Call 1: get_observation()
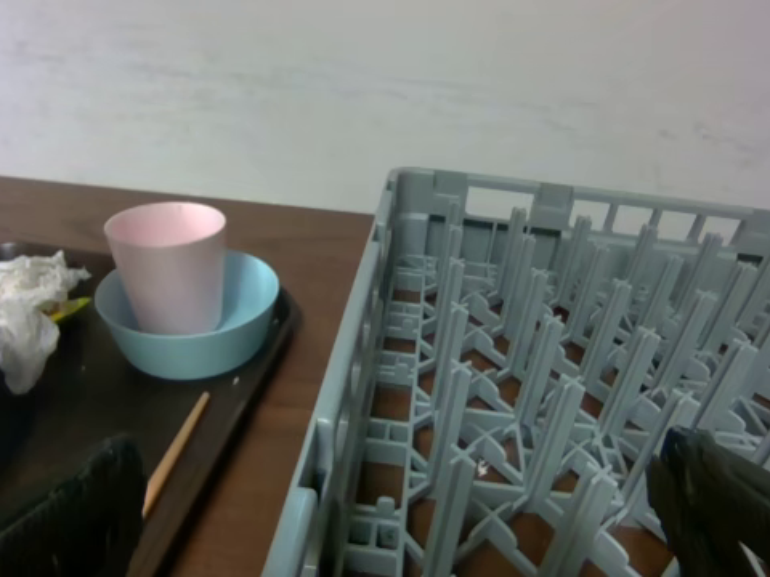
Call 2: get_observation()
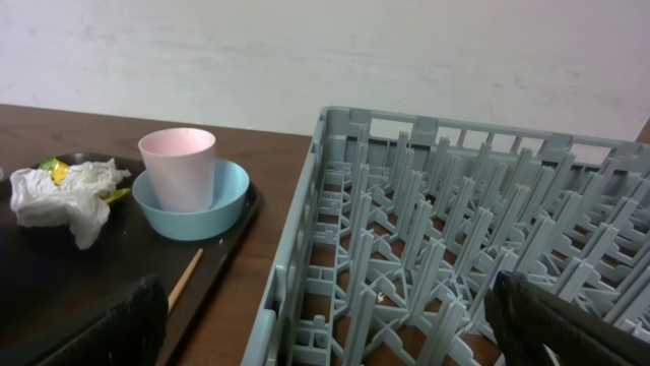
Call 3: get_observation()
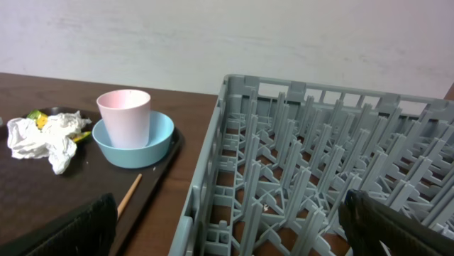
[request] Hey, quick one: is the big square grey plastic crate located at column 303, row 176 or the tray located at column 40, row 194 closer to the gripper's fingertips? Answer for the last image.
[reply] The big square grey plastic crate
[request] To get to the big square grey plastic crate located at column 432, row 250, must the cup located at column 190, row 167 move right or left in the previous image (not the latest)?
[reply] Right
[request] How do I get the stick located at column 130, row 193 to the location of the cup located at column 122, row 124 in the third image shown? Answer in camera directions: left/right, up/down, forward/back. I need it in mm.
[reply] 22 mm to the left, 89 mm up, 27 mm forward
